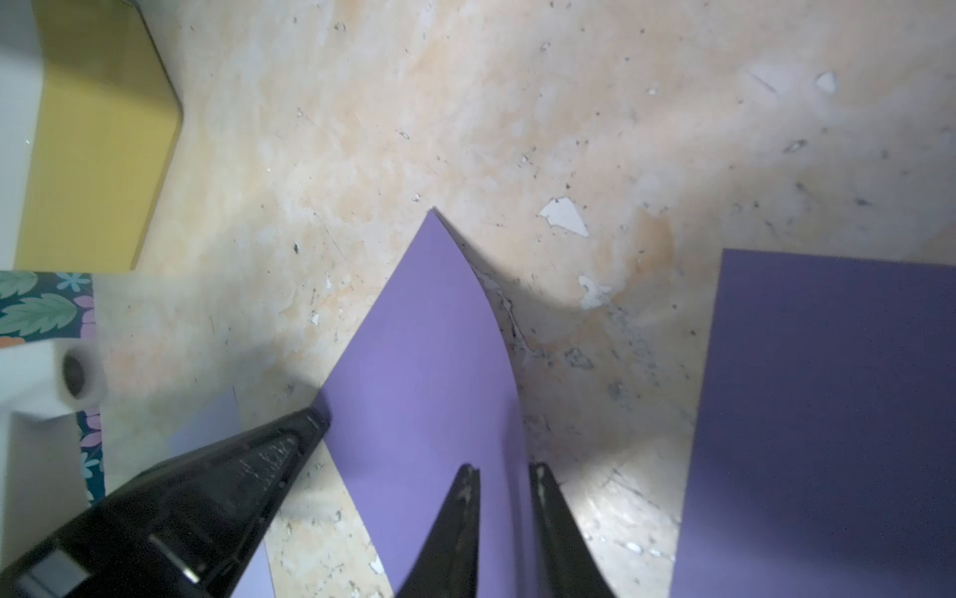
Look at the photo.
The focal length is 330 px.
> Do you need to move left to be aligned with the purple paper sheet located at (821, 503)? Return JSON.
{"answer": false}
